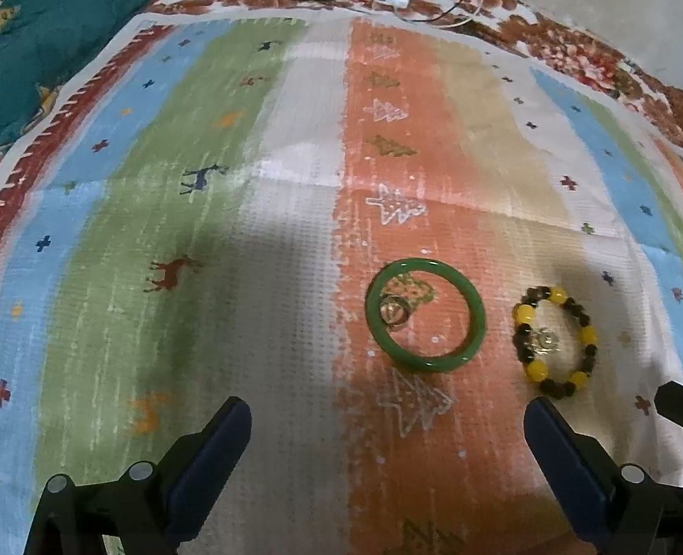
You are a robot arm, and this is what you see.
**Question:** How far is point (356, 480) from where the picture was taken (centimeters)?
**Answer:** 14.5

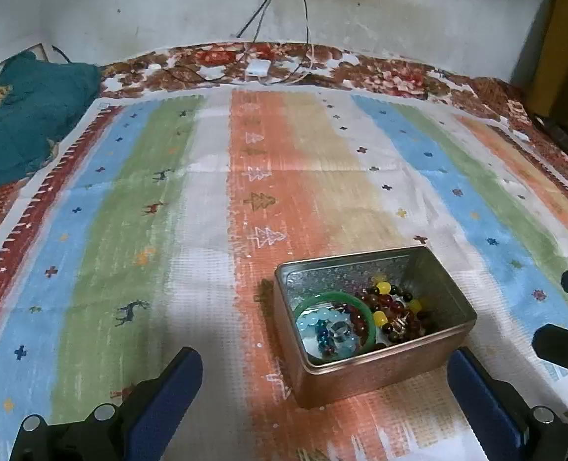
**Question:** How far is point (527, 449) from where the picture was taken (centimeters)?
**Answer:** 4.1

